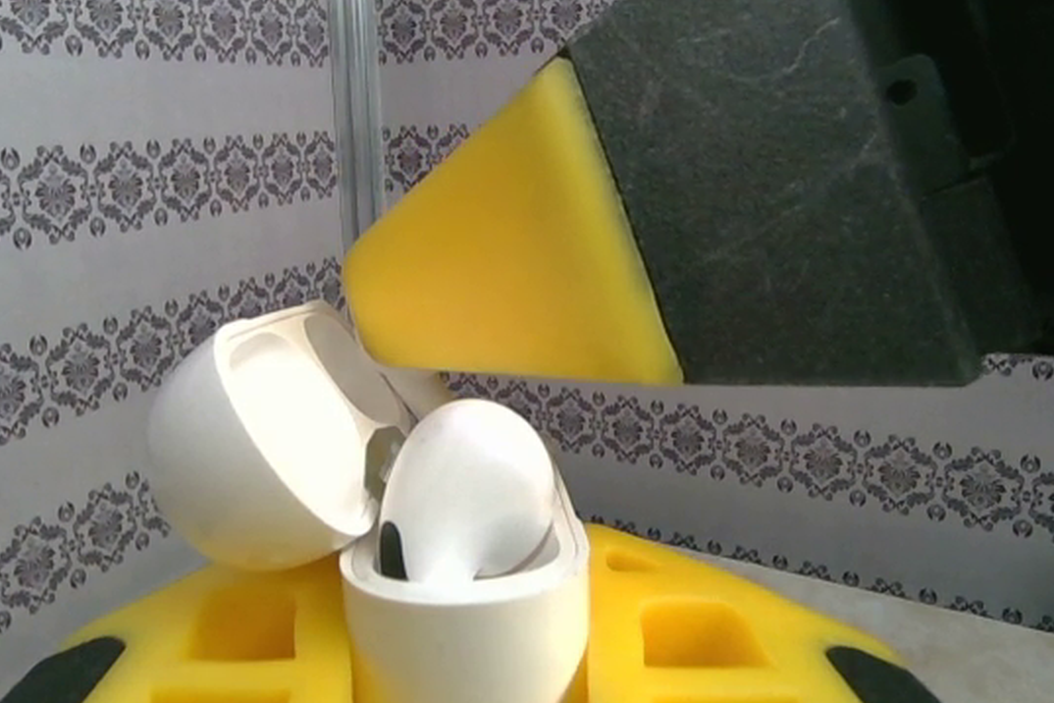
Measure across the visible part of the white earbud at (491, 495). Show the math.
True size: about 1.7 cm
Edge pixels: (388, 486), (552, 501)
Size in pixels = sqrt((552 - 388)^2 + (501 - 486)^2) = 165 px
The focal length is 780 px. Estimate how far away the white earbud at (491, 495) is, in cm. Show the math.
Distance from the camera = focal length * true size / size in pixels = 780 * 1.7 / 165 = 8.0 cm
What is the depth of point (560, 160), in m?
0.076
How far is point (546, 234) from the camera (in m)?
0.079
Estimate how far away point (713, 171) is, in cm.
7.6
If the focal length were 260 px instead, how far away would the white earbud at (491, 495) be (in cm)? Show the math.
Distance from the camera = focal length * true size / size in pixels = 260 * 1.7 / 165 = 2.7 cm
